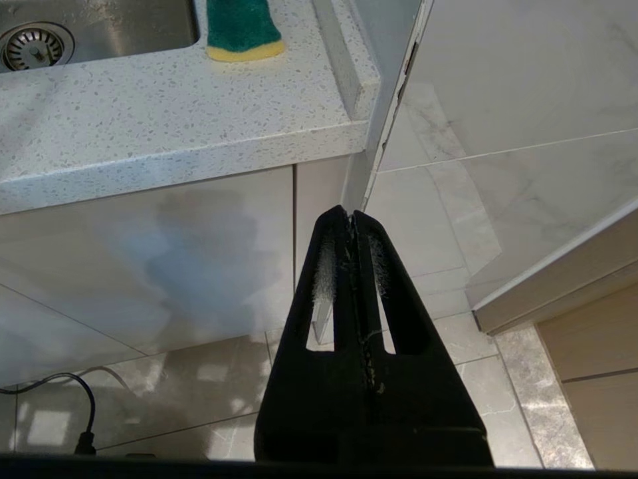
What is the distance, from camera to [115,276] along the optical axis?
0.502 meters

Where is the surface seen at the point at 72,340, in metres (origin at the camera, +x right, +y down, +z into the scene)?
(-0.408, 0.168, 0.695)

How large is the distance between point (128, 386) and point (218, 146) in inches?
31.21

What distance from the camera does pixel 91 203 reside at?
0.342m

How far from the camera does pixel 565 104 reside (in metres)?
0.317

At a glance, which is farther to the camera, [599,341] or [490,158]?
[599,341]

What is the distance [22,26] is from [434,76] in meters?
0.573

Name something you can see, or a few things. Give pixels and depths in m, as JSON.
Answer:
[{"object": "tiled floor", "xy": [473, 342], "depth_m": 0.999}, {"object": "white cabinet", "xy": [81, 265], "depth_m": 0.453}]

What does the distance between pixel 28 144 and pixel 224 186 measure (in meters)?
0.144

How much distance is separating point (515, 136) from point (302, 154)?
6.75 inches

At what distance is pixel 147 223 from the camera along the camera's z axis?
1.294 ft

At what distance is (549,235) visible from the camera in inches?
23.84

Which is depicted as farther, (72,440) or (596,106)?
(72,440)

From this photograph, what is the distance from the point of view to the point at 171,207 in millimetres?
377

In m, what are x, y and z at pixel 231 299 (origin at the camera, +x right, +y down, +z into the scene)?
(-0.140, 0.097, 0.684)

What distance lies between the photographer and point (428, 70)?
0.249 metres

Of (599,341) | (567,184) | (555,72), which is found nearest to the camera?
(555,72)

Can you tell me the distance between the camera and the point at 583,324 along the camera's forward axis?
34.11 inches
